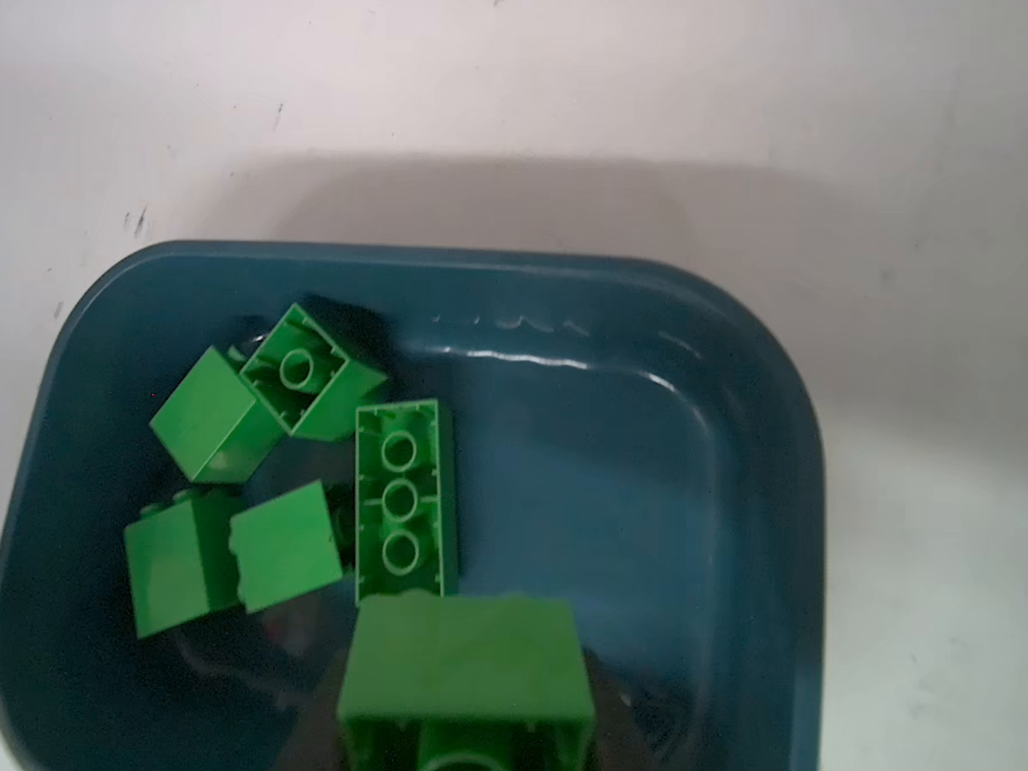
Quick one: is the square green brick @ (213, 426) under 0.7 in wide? Nope
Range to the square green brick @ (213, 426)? Roughly 21.8 cm
